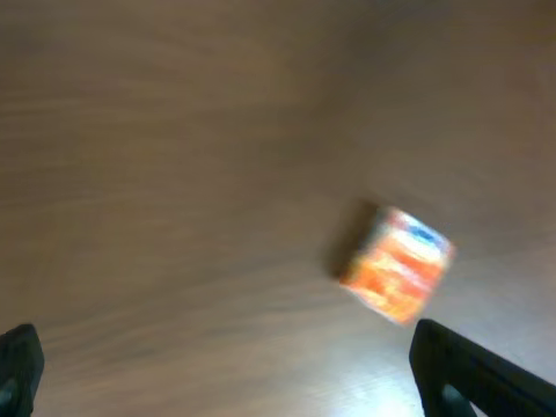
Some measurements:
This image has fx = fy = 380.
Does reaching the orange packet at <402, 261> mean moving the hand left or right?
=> For the orange packet at <402, 261>, it's right.
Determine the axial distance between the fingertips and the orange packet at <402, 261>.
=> Approx. 16.1 centimeters.
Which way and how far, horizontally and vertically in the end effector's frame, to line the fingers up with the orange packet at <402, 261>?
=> Move 12.9 centimeters right and 8.4 centimeters down.
